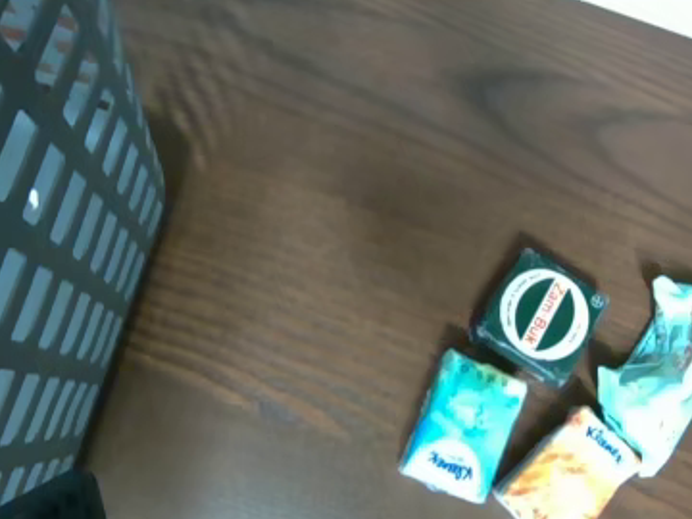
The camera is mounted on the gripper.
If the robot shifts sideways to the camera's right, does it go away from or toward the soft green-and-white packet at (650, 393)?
toward
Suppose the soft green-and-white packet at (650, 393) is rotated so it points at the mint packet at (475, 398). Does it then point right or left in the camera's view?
left
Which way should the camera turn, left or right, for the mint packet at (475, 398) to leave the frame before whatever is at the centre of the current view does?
left
